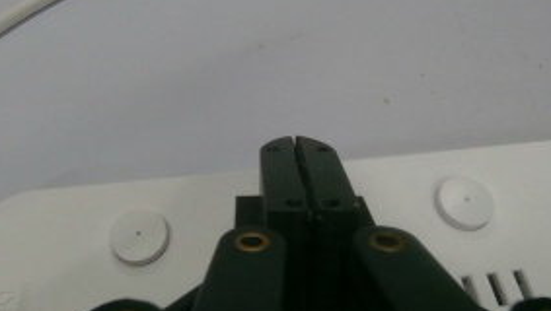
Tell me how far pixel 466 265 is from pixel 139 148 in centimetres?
11.3

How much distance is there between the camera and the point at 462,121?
0.164m

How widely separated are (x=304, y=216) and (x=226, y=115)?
93 mm

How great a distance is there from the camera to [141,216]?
0.106m

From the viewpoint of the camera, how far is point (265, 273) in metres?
0.064

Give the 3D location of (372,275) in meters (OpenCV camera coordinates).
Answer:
(0.015, 0.018, 0.065)

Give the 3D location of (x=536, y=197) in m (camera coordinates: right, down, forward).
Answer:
(0.068, 0.011, 0.114)

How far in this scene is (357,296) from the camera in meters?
0.071

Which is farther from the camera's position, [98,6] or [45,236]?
[98,6]

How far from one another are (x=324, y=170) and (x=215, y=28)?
122mm

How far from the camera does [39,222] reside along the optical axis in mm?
106

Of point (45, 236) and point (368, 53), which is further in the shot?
point (368, 53)

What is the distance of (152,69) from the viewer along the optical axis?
0.175m

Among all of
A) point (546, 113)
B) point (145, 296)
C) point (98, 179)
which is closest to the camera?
point (145, 296)

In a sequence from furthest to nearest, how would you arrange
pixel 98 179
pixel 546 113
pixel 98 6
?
pixel 98 6 > pixel 546 113 > pixel 98 179

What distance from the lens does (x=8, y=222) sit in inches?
4.15

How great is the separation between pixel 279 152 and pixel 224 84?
0.271 feet

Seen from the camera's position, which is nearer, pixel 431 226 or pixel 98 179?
pixel 431 226

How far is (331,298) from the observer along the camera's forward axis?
3.08 inches

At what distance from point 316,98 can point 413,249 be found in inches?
4.18

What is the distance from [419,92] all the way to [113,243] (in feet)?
0.421

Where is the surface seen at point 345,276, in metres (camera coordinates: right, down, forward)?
(0.012, 0.021, 0.076)

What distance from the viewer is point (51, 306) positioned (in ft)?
0.312
